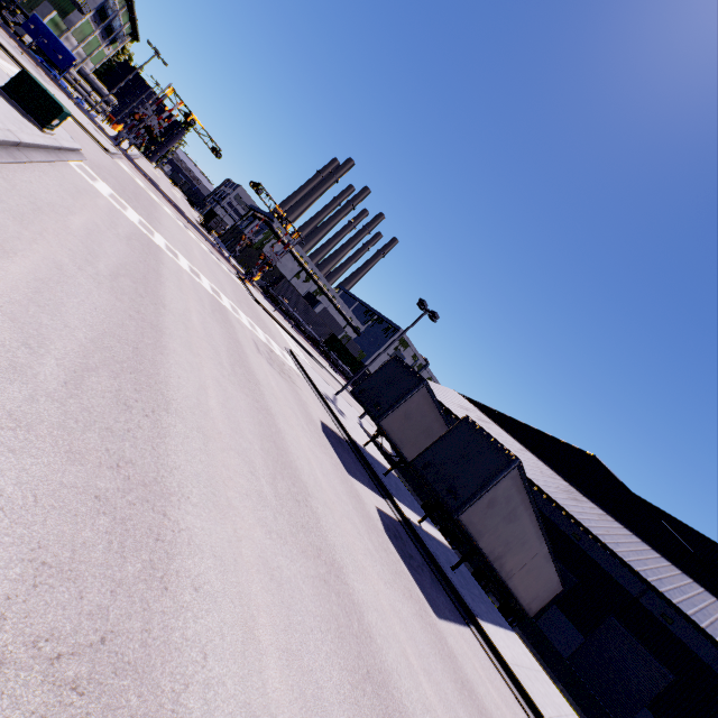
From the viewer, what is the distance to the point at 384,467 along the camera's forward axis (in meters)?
19.6

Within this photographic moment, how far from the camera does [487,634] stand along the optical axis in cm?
1053

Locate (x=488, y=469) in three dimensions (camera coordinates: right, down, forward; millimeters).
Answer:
(4261, 3634, 11805)

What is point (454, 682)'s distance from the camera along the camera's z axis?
687 centimetres

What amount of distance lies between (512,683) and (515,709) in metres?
1.19

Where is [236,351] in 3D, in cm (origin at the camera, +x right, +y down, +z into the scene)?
(-434, -26, 1268)

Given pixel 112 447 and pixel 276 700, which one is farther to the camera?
pixel 112 447

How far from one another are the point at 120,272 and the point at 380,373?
10984 millimetres

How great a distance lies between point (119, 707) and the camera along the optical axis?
7.69 ft

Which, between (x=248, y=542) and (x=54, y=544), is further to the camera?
(x=248, y=542)

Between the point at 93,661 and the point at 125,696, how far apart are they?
32 cm

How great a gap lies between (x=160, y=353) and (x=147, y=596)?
509 cm

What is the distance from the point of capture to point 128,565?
315cm

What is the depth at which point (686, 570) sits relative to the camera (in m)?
18.9

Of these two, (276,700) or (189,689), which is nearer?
(189,689)

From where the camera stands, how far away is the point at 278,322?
3803cm

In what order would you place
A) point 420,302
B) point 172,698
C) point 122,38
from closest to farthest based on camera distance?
point 172,698 < point 420,302 < point 122,38

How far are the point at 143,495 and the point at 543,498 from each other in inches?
1042

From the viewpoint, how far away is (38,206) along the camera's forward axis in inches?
304

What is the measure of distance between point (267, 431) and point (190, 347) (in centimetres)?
285

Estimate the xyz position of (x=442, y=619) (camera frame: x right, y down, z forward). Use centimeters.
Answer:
(212, 661, 909)

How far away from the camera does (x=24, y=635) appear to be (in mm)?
2225

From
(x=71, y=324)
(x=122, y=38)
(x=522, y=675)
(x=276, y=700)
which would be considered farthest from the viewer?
(x=122, y=38)
